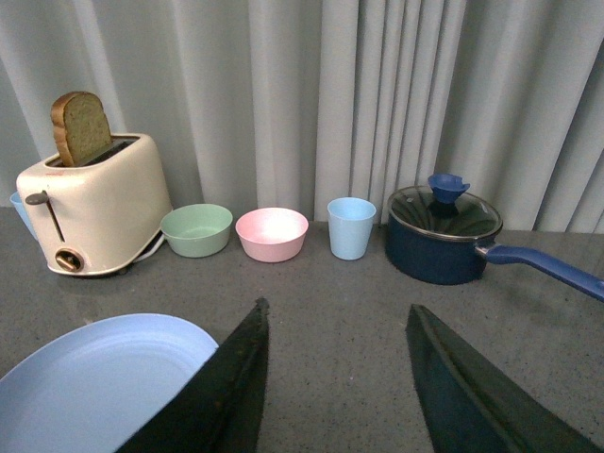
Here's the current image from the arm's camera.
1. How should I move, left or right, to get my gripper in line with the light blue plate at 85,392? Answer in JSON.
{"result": "left"}
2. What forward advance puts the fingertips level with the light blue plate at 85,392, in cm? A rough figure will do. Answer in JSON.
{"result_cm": 17}
